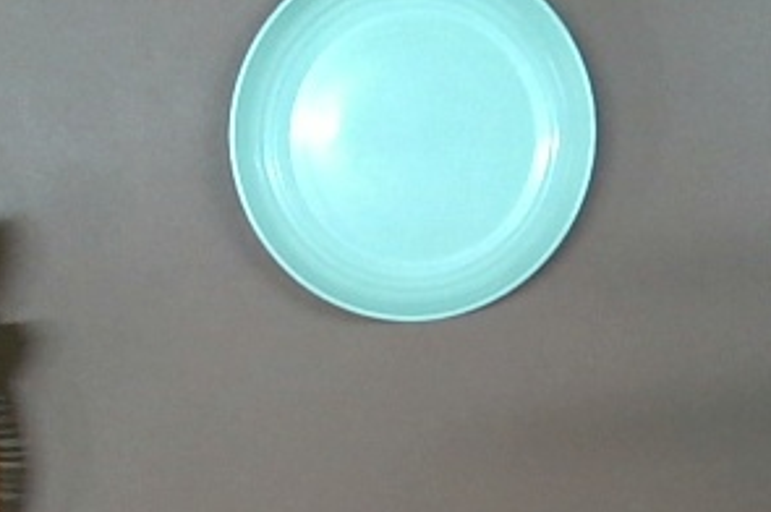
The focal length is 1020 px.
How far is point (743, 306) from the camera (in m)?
0.59
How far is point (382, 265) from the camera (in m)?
0.58
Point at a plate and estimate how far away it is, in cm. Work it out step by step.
Position in the image: (409, 134)
Edge pixels: (231, 133), (594, 133)
Size in the image = 594 - 231 = 363 px
Physical size ~ 19.9 cm
Distance = focal length * physical size / size in the image = 1020 * 19.9 / 363 = 55.9 cm
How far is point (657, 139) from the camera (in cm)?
57.1
